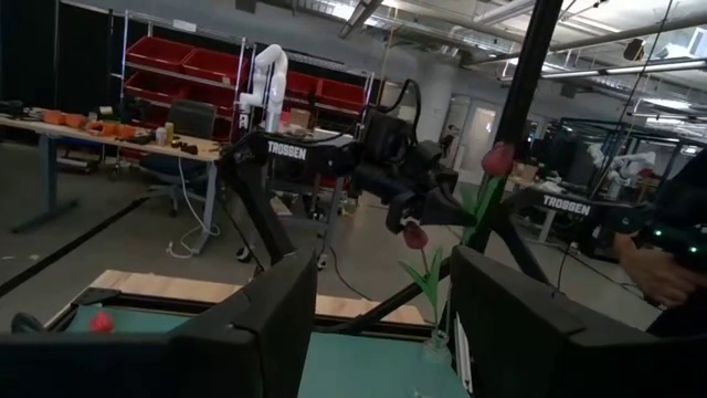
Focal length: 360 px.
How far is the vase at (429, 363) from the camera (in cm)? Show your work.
Actual span ≈ 7.7 cm
Edges: (414, 362), (450, 366)
Span in pixels = √((450 − 414)² + (366 − 362)²) = 36 px
Depth = focal length × actual span / span in pixels = 360 × 7.7 / 36 = 77.0 cm
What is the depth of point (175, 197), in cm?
347.8
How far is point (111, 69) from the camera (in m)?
3.765
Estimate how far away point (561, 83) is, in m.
5.317
